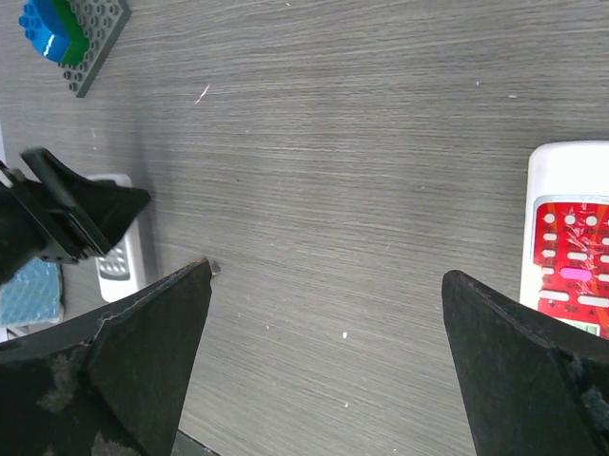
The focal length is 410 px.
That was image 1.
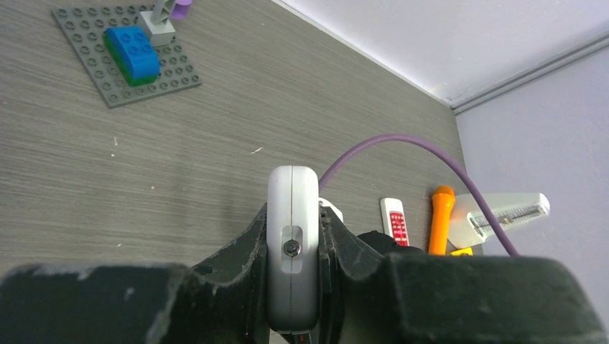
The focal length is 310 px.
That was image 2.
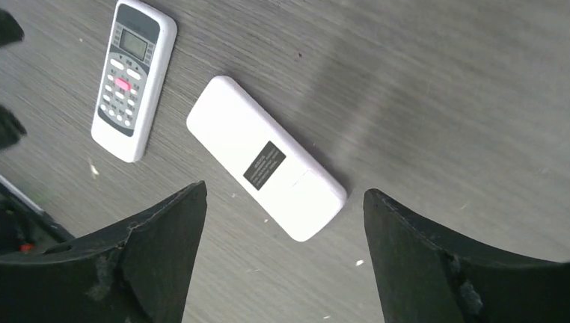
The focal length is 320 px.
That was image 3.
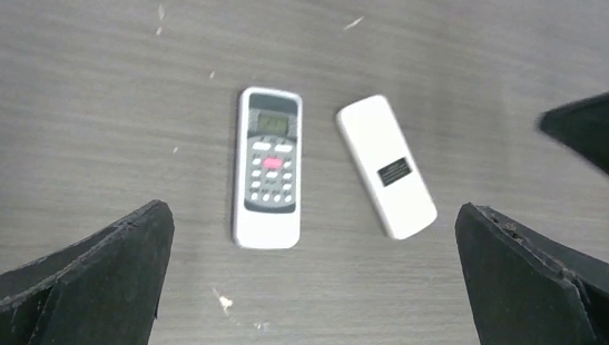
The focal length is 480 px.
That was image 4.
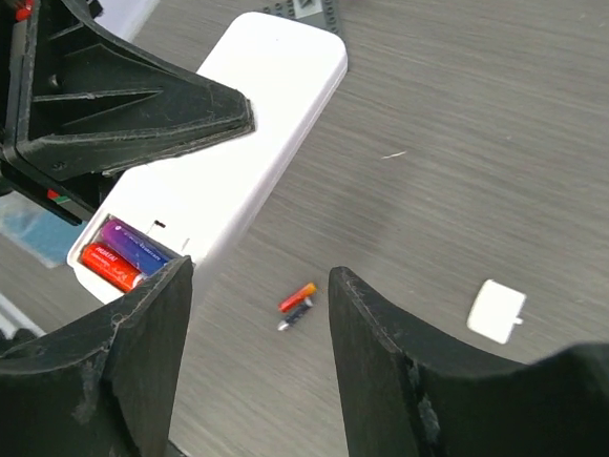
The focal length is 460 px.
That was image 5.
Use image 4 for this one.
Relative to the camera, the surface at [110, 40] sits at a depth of 0.390 metres.
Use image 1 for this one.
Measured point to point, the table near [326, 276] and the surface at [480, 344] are 0.218 metres apart.
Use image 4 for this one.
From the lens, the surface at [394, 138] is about 0.455 metres away.
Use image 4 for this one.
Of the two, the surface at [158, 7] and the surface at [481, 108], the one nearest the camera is the surface at [158, 7].
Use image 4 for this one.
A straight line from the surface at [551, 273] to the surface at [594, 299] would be 0.014 metres long.
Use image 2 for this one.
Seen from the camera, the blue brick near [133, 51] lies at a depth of 0.350 metres.
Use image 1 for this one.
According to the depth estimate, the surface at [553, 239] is 0.210 metres from the camera.
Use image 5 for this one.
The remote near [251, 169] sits 0.164 metres from the camera.
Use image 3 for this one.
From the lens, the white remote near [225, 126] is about 0.240 metres away.
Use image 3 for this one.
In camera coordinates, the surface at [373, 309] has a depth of 0.251 metres.
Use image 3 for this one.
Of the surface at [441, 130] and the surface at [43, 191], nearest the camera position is the surface at [441, 130].
